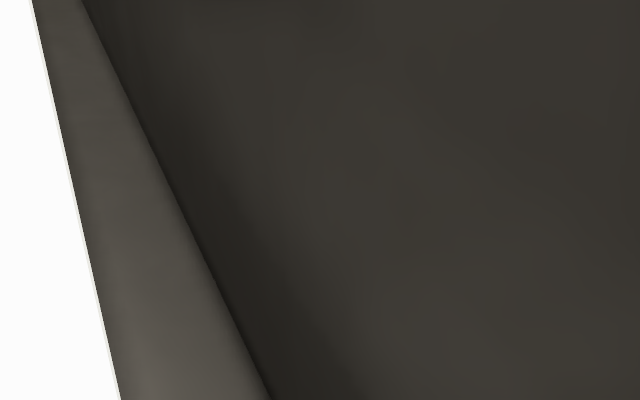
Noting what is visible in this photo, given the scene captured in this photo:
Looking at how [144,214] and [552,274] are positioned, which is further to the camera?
[144,214]

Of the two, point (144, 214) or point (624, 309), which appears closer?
point (624, 309)

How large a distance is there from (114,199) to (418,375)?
0.92m

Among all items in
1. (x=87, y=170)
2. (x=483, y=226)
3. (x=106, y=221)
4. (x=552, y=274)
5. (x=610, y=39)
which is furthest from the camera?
(x=87, y=170)

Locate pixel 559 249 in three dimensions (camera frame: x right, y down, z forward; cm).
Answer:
(11.3, 2.3, 25.2)

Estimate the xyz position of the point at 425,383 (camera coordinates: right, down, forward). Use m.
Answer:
(0.076, 0.133, 0.384)

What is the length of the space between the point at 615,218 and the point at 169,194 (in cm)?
105.1

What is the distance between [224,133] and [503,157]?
50.4 centimetres

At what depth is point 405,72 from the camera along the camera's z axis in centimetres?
33.1

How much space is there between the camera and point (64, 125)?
1.38 metres

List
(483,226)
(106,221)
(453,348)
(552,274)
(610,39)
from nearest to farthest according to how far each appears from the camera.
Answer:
(610,39)
(552,274)
(483,226)
(453,348)
(106,221)

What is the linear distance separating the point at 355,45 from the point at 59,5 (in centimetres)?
219.9

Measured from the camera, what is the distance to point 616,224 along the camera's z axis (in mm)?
222

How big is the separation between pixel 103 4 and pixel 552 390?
5.542 feet

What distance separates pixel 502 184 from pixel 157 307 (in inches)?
29.64

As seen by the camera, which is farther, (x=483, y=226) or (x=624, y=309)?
(x=483, y=226)

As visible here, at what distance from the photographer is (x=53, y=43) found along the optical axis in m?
1.83

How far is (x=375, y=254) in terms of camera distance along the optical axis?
41.2cm

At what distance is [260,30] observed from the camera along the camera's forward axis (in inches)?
20.88

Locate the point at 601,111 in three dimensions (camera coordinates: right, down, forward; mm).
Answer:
(116, -36, 218)

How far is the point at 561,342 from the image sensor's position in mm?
262

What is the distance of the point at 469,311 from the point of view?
1.057 feet

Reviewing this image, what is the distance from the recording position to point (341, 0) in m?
0.38
